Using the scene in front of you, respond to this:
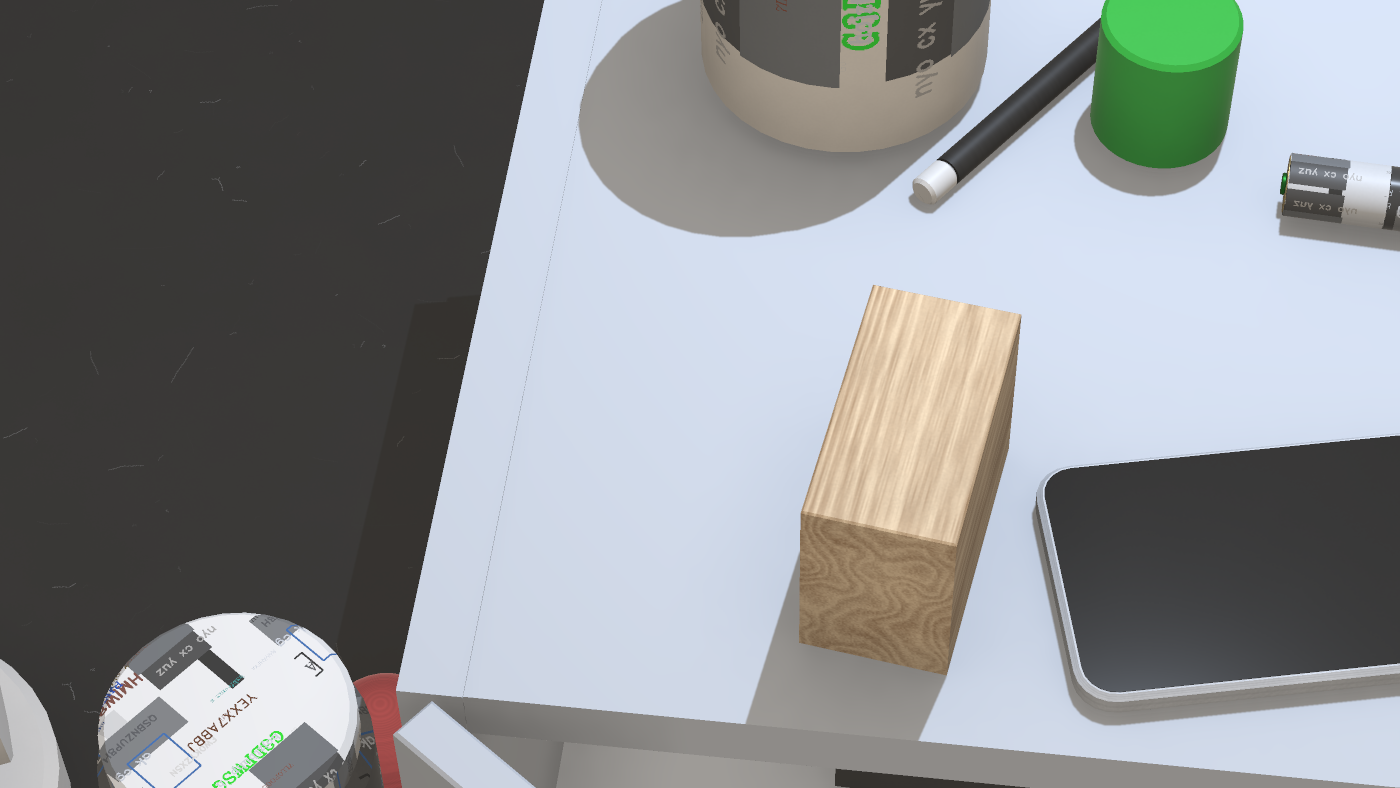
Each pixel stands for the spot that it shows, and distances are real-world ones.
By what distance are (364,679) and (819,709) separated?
0.26 m

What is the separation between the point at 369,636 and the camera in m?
1.11

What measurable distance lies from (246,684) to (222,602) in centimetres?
20.0

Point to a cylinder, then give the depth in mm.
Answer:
(1165, 78), 918 mm

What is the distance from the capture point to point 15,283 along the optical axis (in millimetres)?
1211

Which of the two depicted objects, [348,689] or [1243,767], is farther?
[348,689]

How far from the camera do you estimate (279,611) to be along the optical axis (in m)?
1.12

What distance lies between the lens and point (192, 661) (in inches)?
36.60

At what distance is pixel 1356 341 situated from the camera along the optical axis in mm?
909

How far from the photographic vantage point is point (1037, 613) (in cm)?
85.5

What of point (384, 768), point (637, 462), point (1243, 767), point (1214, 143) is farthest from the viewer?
point (384, 768)

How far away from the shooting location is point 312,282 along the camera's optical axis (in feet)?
3.96

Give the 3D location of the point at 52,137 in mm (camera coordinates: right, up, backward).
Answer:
(-251, 100, -1256)

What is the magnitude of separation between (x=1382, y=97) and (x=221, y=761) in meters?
0.39

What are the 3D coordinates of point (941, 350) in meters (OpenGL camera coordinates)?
(0.062, 0.011, -0.834)

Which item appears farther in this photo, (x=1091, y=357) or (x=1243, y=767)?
(x=1091, y=357)

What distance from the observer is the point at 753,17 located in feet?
3.01

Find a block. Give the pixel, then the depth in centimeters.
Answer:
[907,479], 80.9 centimeters

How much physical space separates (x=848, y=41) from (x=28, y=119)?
18.27 inches
